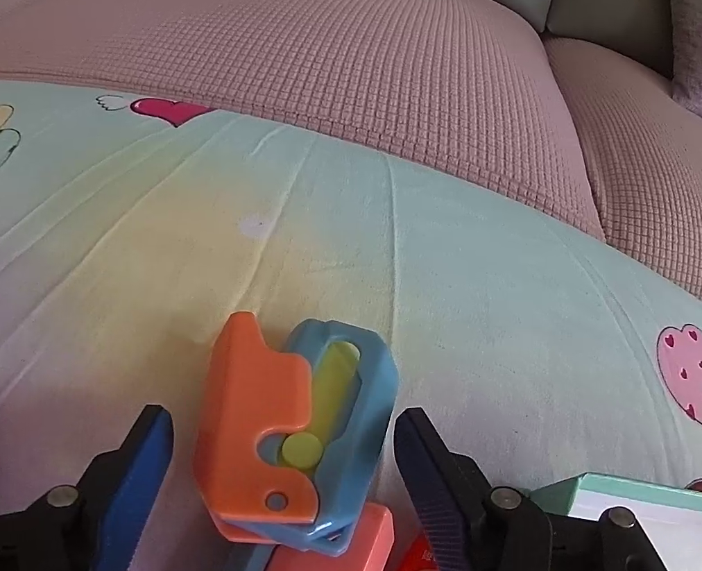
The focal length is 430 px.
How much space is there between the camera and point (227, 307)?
15.4cm

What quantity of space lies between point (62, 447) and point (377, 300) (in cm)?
12.9

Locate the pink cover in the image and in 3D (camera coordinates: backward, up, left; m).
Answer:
(342, 54), at (-0.295, 0.177, 0.001)

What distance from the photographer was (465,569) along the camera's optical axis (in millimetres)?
66

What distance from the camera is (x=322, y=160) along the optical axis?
0.21 metres

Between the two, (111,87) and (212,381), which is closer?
(212,381)

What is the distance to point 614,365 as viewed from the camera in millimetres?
167

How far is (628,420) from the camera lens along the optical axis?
0.500 feet

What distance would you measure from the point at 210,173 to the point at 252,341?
0.10m

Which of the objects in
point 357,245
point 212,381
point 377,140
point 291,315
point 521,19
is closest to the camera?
point 212,381

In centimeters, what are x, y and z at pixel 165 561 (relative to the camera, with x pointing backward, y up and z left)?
(-10.2, -8.6, 5.4)

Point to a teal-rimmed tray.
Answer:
(687,499)

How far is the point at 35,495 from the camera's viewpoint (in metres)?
0.10

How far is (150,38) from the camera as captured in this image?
29.1 centimetres

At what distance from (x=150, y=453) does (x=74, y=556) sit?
3.7 cm

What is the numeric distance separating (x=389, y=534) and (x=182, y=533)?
6.3 cm

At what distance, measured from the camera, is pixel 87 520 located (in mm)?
61

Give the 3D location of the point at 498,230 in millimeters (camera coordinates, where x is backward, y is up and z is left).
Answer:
(-202, 27, -74)
